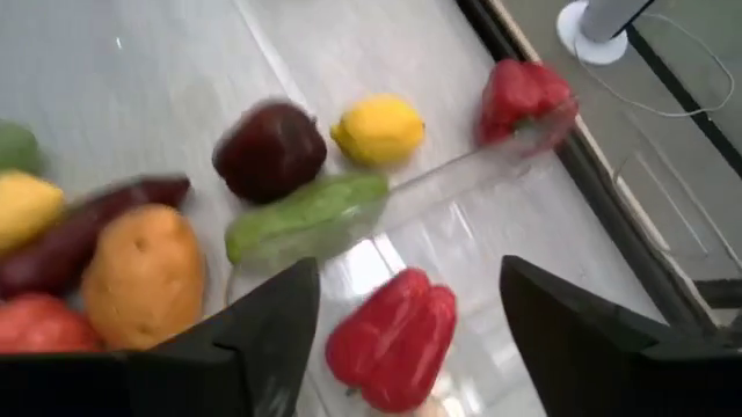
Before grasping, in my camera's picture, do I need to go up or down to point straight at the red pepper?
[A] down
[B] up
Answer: A
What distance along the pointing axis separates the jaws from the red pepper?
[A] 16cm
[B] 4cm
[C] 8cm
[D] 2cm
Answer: C
